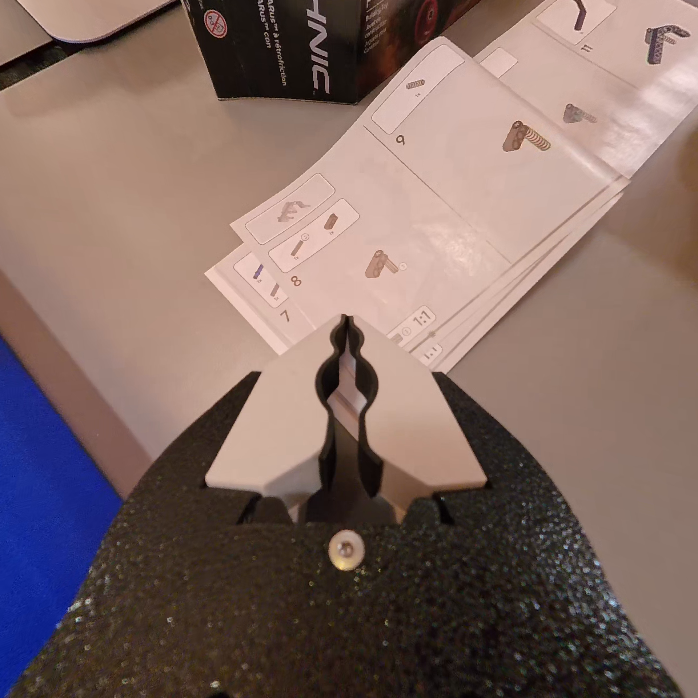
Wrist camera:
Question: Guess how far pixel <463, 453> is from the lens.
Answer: 71 mm

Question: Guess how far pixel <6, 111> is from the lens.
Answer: 186 mm

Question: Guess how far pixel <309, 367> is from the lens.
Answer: 99 mm

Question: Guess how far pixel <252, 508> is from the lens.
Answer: 60 mm

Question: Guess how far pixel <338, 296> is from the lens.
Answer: 156 mm

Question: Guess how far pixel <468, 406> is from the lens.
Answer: 84 mm

